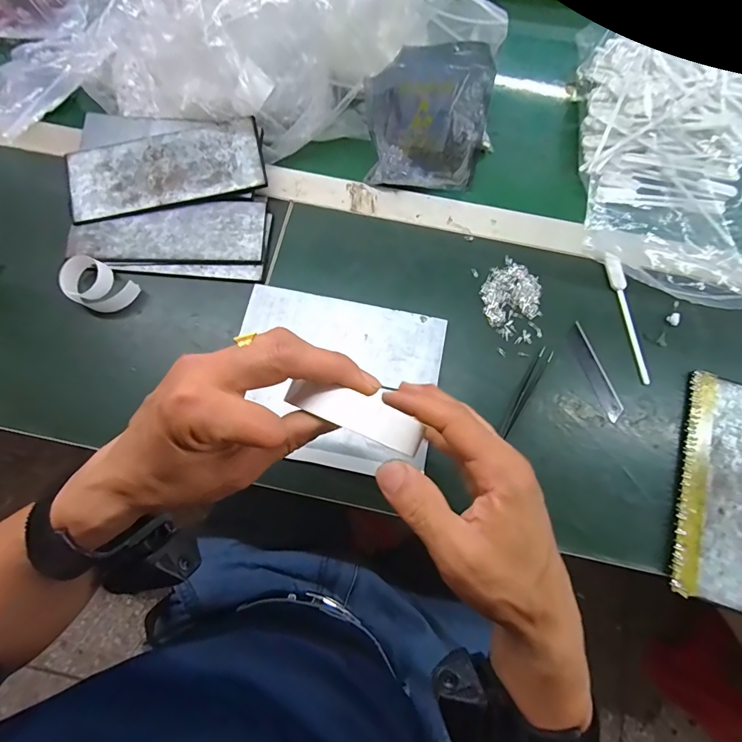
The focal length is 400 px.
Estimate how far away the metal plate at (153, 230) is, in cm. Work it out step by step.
Edge pixels: (69, 232), (264, 232)
Actual size: about 20.3 cm
Size in pixels = 264 - 69 = 195 px
Depth = focal length * actual size / size in pixels = 400 * 20.3 / 195 = 41.6 cm
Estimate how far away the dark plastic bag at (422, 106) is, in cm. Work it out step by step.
Edge pixels: (433, 44), (433, 190)
Actual size: about 14.6 cm
Size in pixels = 190 - 44 = 146 px
Depth = focal length * actual size / size in pixels = 400 * 14.6 / 146 = 40.0 cm
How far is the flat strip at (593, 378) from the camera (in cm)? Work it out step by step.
Edge pixels: (571, 327), (619, 418)
Actual size: about 10.1 cm
Size in pixels = sqrt((619 - 571)^2 + (418 - 327)^2) = 103 px
Depth = focal length * actual size / size in pixels = 400 * 10.1 / 103 = 39.2 cm
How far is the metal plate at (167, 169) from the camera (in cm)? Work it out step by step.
Edge pixels: (68, 171), (260, 141)
Actual size: about 20.4 cm
Size in pixels = sqrt((260 - 68)^2 + (171 - 141)^2) = 194 px
Depth = focal length * actual size / size in pixels = 400 * 20.4 / 194 = 42.1 cm
